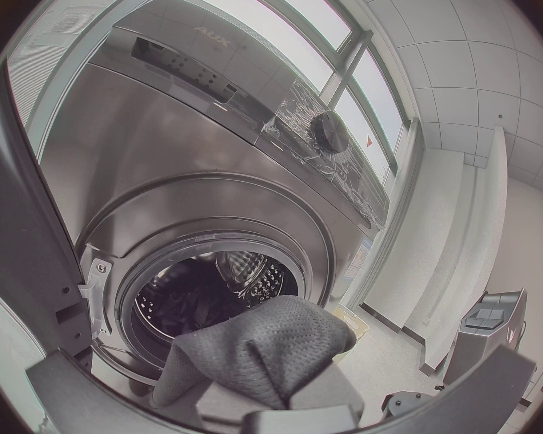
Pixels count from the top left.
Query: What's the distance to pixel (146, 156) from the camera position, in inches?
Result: 4.7 in
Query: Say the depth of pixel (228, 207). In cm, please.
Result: 17.5 cm
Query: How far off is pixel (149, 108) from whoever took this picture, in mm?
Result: 106 mm
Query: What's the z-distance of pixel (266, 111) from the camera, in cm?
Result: 14.9 cm
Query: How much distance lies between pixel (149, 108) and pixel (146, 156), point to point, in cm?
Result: 4.4 cm
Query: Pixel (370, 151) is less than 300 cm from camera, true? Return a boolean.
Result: true
